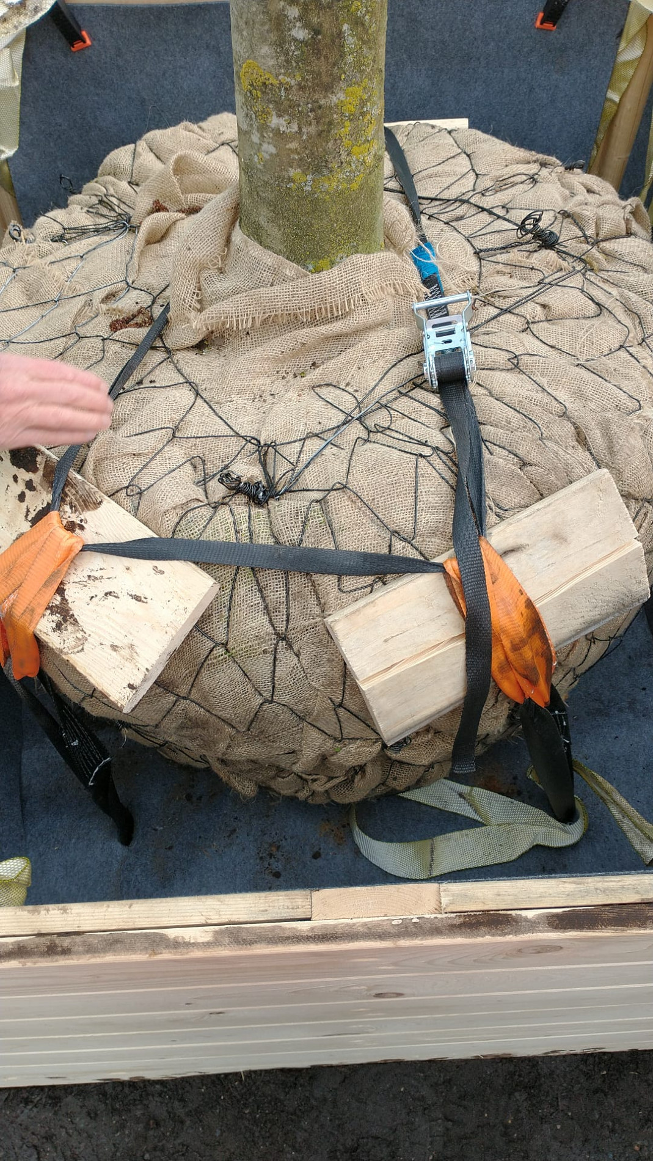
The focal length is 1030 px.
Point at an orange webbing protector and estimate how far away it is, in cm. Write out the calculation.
Location: (510, 629)
Edges: (479, 536), (544, 705)
Size in pixels = √((544 − 479)² + (705 − 536)²) = 181 px
Real size ≈ 22.6 cm
Distance = focal length × real size ÷ size in pixels = 1030 × 22.6 ÷ 181 = 128.6 cm
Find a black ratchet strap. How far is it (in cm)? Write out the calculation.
Location: (473, 569)
Edges: (390, 132), (561, 820)
Size in pixels = √((561 − 390)² + (820 − 132)²) = 709 px
Real size ≈ 92.2 cm
Distance = focal length × real size ÷ size in pixels = 1030 × 92.2 ÷ 709 = 133.9 cm
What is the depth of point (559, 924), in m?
1.179
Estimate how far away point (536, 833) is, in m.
1.747
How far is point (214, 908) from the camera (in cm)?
119.8
